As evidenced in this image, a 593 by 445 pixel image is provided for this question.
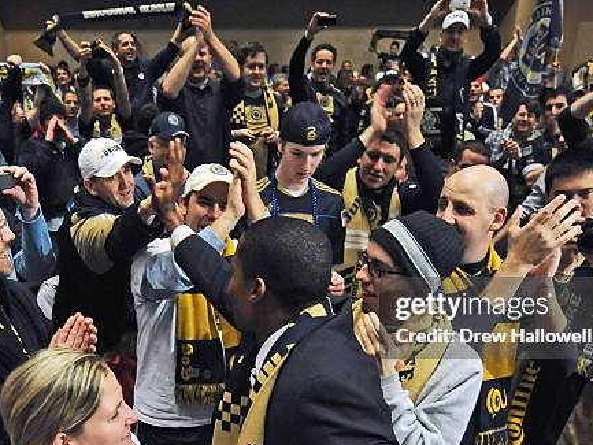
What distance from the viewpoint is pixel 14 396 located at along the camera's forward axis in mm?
1540

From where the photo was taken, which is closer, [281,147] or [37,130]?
[281,147]

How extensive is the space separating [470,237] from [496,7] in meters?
15.2

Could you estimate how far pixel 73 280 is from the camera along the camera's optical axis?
2475 millimetres

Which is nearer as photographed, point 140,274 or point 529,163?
point 140,274

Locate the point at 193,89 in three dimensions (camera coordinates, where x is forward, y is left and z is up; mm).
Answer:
(4906, 753, 976)

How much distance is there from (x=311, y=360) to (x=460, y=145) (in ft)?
9.82

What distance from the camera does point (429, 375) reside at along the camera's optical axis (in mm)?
1721

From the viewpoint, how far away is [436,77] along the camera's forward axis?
523 centimetres

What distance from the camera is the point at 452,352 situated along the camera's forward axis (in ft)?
5.65

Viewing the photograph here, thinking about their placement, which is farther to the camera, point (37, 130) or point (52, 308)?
point (37, 130)

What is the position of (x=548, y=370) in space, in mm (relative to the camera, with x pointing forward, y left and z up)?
(2134, -813, -477)

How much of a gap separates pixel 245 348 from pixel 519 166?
3684 millimetres

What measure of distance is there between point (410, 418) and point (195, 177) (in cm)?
134

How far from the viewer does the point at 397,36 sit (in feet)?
29.4

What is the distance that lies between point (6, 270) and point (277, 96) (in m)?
3.93

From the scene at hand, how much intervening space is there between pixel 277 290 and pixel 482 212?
2.96 feet

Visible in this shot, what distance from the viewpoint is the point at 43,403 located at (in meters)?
1.51

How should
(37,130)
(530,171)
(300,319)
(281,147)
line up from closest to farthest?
(300,319) → (281,147) → (530,171) → (37,130)

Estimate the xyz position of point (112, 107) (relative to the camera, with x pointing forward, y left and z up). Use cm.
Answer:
(556, 152, 96)

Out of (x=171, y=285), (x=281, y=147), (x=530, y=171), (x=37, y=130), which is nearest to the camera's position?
(x=171, y=285)

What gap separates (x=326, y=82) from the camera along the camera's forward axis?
6955mm

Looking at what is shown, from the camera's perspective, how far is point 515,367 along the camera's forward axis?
2.10 m
